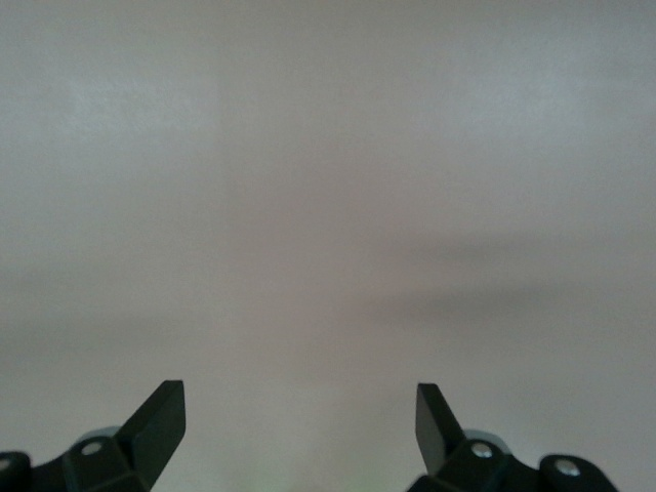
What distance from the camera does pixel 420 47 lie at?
1.605ft

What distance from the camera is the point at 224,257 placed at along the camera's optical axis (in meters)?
0.526

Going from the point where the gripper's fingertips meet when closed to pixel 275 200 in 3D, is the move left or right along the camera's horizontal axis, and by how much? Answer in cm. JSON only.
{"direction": "left", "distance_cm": 6.1}

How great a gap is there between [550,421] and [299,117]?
585 millimetres

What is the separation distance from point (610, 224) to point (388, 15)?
1.353 ft

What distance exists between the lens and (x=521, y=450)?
614mm

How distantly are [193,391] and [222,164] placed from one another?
1.049 feet

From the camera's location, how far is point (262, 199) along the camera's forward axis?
0.514m

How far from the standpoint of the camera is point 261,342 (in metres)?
0.552

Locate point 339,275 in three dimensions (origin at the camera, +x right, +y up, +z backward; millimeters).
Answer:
(12, -37, -540)

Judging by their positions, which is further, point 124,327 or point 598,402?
point 598,402

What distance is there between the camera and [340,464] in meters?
0.599

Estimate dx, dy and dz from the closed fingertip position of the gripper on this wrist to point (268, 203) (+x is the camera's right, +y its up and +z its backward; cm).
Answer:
(-7.0, 11.7, -35.2)

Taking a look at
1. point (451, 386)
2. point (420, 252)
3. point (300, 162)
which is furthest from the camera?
point (451, 386)

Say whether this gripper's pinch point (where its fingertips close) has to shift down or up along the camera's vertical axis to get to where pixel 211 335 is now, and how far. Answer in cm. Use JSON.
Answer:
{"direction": "down", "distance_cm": 6.2}

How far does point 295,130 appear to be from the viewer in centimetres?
50.0

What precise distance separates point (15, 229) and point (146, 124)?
0.217 metres

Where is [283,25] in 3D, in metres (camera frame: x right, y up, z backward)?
(-0.057, 0.268, -0.475)

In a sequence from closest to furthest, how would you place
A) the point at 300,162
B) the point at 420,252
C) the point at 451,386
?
the point at 300,162
the point at 420,252
the point at 451,386

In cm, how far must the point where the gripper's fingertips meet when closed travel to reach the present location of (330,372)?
42.1

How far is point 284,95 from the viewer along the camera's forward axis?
19.35 inches

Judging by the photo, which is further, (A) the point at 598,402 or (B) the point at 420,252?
(A) the point at 598,402

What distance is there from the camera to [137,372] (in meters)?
0.549

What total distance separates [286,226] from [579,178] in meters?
0.401

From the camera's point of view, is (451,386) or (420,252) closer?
(420,252)

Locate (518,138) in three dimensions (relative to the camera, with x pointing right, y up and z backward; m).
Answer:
(0.247, 0.143, -0.519)

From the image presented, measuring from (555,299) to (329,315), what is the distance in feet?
1.067
